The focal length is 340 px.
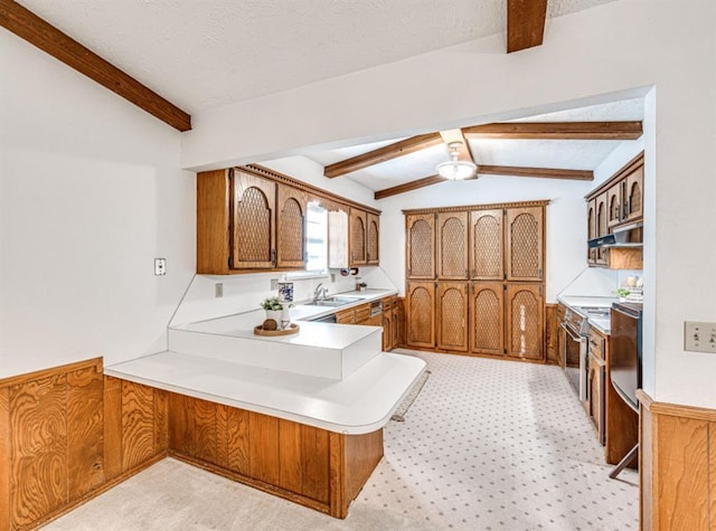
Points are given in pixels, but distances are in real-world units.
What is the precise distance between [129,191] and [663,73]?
2.88 meters

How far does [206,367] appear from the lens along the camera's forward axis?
2.18 m

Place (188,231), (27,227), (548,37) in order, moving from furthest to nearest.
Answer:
(188,231) → (27,227) → (548,37)

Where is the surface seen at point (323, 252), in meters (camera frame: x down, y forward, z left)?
(-0.17, 4.23, 0.43)

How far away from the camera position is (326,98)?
200 centimetres

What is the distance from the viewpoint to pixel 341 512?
184 centimetres

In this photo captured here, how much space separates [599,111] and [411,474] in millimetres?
3000

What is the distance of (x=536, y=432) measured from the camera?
2.76m

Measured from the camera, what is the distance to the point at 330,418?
1.47 metres

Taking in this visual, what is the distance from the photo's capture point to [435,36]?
5.38 feet

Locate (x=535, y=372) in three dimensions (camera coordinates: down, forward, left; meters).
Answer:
(1.33, 4.19, -2.20)

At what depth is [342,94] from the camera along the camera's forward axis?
195 cm

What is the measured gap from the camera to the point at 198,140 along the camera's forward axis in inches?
98.2

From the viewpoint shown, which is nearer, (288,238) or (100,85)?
(100,85)

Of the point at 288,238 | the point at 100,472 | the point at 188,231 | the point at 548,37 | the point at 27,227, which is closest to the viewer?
the point at 548,37

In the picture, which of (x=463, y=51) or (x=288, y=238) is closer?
(x=463, y=51)

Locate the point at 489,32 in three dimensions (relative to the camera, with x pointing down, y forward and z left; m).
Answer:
(-1.10, 1.60, -0.62)

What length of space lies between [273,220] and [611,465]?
123 inches

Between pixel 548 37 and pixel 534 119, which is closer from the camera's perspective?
pixel 548 37

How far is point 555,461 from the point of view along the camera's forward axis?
2367 millimetres

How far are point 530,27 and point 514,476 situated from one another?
2.52 metres

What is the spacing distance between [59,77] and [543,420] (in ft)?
13.9

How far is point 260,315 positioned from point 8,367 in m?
1.65
